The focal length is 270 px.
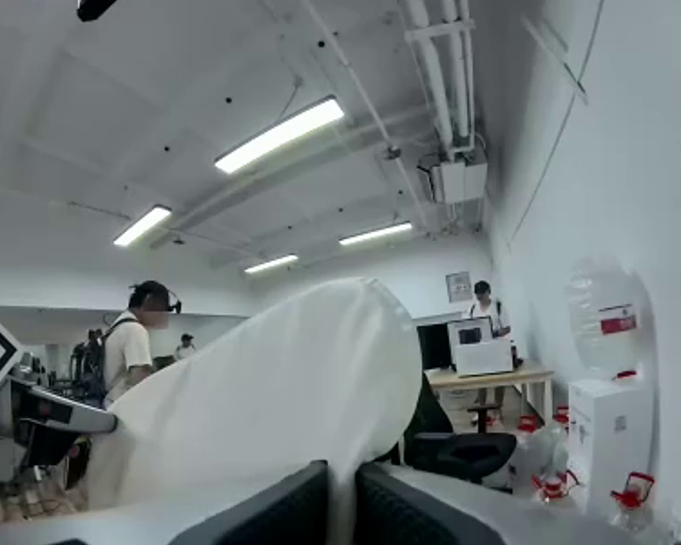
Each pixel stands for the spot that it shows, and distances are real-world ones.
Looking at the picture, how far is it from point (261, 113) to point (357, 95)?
1062mm

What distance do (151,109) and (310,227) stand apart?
3.523m

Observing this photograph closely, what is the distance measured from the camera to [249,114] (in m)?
2.956

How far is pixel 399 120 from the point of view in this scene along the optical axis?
10.012ft

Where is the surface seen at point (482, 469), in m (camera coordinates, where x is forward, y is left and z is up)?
(1.093, -0.760, -0.998)

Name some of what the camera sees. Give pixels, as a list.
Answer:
- cushion [287,379]

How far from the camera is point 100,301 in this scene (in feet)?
13.680

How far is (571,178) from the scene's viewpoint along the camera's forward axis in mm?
1358

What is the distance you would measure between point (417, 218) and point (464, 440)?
475.6 cm

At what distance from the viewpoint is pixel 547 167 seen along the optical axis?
1687mm

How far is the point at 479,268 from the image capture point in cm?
559.8

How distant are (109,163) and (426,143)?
408.1 centimetres

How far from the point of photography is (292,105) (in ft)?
9.629

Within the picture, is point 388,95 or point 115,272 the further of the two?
point 115,272

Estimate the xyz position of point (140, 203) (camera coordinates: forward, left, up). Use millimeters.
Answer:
(3975, 3223, 1249)

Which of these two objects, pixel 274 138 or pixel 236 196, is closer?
pixel 274 138

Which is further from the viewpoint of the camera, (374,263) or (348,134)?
(374,263)

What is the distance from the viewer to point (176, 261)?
5.595 m
